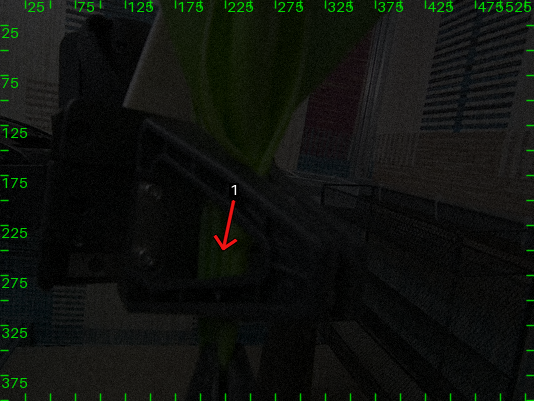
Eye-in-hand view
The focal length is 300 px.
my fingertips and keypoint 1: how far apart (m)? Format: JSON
{"answer_m": 0.038}
